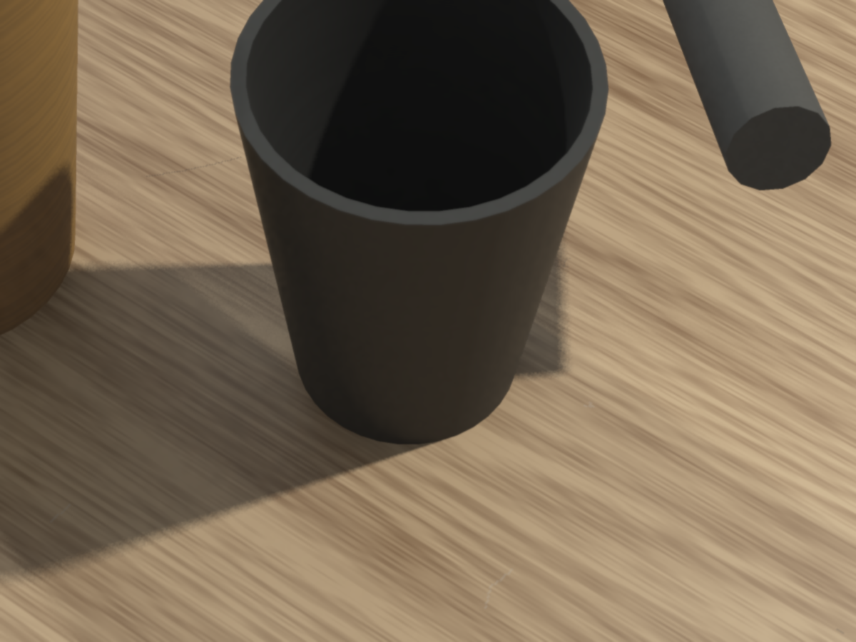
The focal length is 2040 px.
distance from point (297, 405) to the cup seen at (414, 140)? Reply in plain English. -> Approximately 64 mm.
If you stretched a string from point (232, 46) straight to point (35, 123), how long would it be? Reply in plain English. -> 113 mm
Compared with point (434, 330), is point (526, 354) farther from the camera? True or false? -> true
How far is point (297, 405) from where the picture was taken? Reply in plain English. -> Approximately 449 mm.
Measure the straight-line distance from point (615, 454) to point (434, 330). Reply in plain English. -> Straight line: 66 mm.
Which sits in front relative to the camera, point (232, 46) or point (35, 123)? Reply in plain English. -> It looks like point (35, 123) is nearer.
